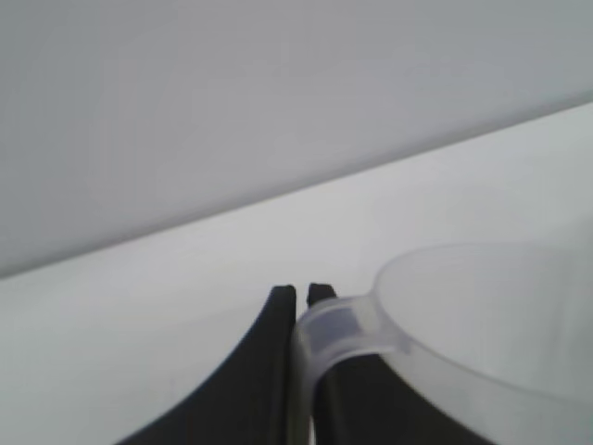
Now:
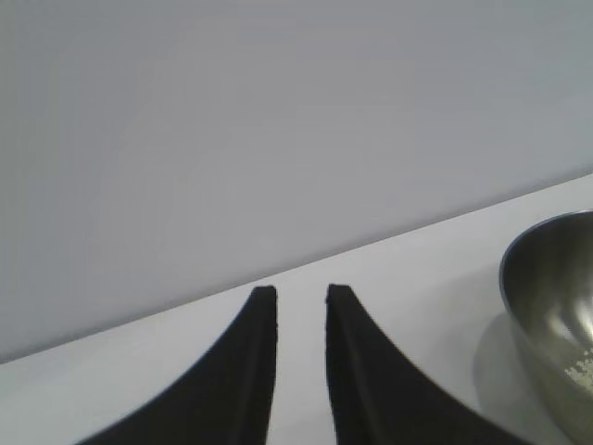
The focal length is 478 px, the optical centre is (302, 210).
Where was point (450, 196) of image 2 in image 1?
[577, 54]
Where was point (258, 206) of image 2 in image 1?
[264, 66]
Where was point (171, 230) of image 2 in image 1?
[121, 104]
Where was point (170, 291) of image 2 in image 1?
[134, 197]
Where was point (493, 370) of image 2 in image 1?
out of view
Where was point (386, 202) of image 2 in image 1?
[475, 63]
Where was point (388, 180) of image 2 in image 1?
[485, 24]
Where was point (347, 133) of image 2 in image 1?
out of view
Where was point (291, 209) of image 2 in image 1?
[319, 73]
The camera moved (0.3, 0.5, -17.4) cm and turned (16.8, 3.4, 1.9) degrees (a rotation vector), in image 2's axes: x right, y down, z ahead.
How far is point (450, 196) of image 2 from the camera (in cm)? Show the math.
Match in image 1: (577, 54)
Lens distortion: small
Without the rotation = (577, 54) rotated by (-16.8, -3.4, -1.9) degrees = (525, 194)
Disparity in x = 525 − 450 = 75 px
Pixels from centre = 525 − 302 = 223 px
Depth = (focal length × move right − pixels from centre × move ahead) / disparity = (478 × 0.3 − 223 × (-17.4)) / 75 = (143.4 − (-3880.2)) / 75 = 4023.6 / 75 = 53.6 cm
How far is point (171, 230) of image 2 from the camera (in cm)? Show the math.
Match in image 1: (121, 104)
Lens distortion: small
Without the rotation = (121, 104) rotated by (-16.8, -3.4, -1.9) degrees = (90, 252)
Disparity in x = 90 − 171 = -81 px
Pixels from centre = 90 − 302 = -212 px
Depth = (focal length × move right − pixels from centre × move ahead) / disparity = (478 × 0.3 − (-212) × (-17.4)) / (-81) = (143.4 − 3688.8) / (-81) = -3545.4 / (-81) = 43.8 cm
